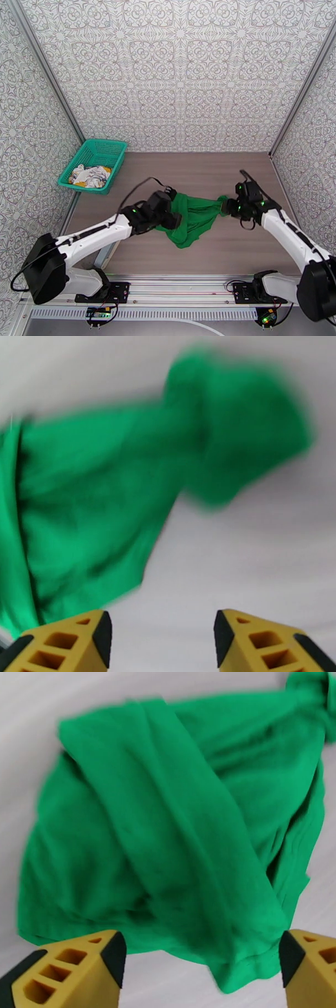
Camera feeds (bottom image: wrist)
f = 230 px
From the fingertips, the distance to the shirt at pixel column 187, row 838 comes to 74 millimetres.
